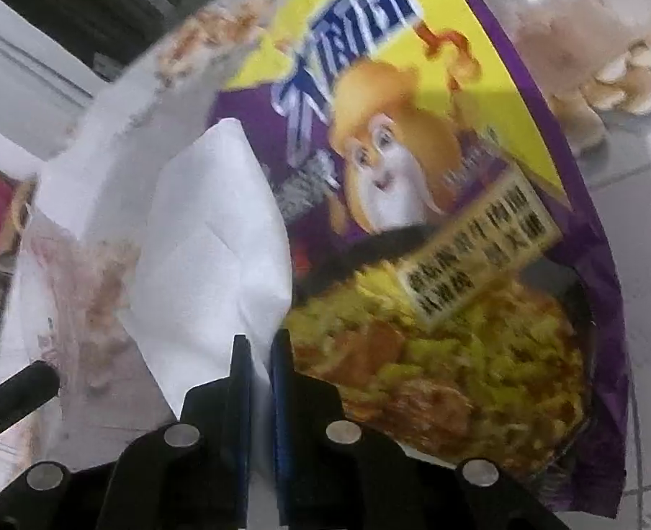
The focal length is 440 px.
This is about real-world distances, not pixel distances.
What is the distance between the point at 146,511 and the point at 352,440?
39mm

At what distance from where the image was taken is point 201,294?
0.146 metres

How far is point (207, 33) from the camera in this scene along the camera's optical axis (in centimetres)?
37.6

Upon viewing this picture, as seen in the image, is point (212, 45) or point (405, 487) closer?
point (405, 487)

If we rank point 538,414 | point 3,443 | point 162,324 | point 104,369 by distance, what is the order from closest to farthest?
1. point 538,414
2. point 162,324
3. point 104,369
4. point 3,443

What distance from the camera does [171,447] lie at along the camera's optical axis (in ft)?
0.247

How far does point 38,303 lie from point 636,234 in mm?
454

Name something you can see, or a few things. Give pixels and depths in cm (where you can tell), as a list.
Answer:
- tissue (218, 239): 14.7 cm
- snack bag (448, 226)

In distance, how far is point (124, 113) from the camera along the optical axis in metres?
0.423

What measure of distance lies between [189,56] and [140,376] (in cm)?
30.1

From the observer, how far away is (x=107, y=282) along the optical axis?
11.77 inches

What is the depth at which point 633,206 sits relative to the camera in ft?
0.421

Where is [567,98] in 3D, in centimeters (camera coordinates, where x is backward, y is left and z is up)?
(-15.6, -10.4, 6.6)

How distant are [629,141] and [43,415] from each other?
40.0 cm

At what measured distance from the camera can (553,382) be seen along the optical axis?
12.4 cm

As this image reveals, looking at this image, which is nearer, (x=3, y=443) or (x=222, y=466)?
(x=222, y=466)

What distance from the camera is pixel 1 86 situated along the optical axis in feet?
3.356

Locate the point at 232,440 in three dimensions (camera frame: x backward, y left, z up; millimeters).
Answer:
(-81, 17, -35)
